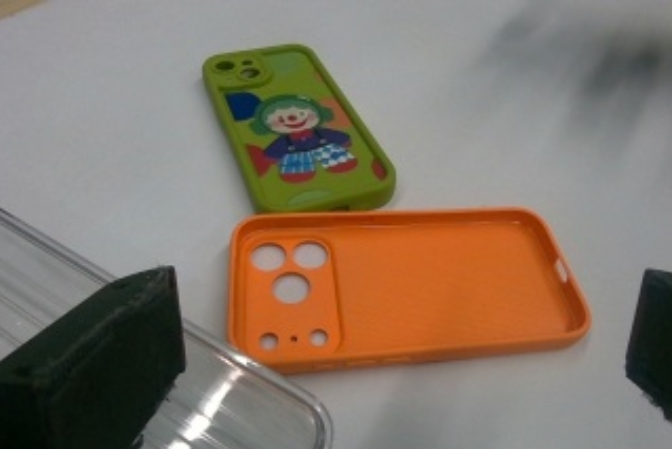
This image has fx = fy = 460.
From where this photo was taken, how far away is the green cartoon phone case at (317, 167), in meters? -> 0.244 m
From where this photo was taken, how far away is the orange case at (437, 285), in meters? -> 0.213 m
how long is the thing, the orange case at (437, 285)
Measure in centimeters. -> 15.9 cm
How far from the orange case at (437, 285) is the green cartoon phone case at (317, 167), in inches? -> 3.5 in
